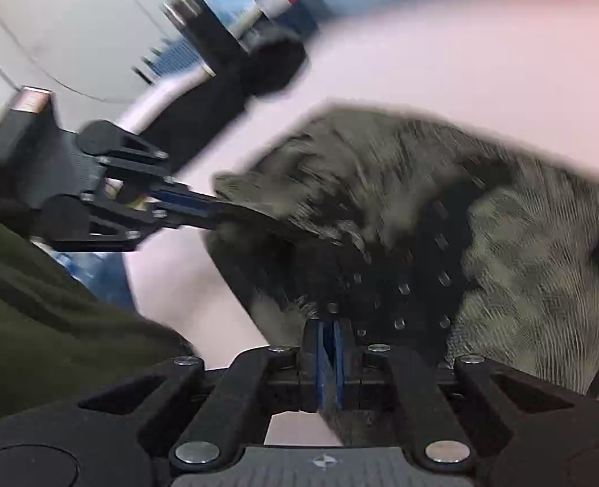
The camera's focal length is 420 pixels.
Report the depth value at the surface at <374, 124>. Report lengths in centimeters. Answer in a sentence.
I'd say 37.6 cm.
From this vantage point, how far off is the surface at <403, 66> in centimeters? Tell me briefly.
43.4 cm from the camera.
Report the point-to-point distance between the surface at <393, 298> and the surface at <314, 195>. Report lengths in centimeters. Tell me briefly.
Around 14.2 cm.
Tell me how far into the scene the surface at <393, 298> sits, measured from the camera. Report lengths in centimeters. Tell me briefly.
Somewhere near 24.6 cm.
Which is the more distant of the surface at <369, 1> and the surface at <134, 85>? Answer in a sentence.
The surface at <134, 85> is the more distant one.
